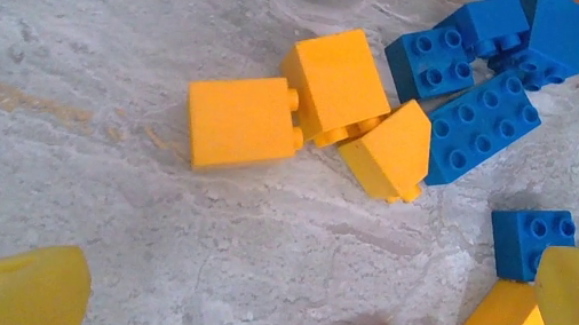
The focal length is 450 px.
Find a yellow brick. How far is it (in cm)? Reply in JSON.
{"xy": [387, 159], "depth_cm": 18.3}
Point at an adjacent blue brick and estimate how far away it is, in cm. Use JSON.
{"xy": [524, 234], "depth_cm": 20.6}
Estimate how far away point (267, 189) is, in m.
0.198
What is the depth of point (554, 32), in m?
0.222
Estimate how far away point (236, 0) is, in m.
0.214
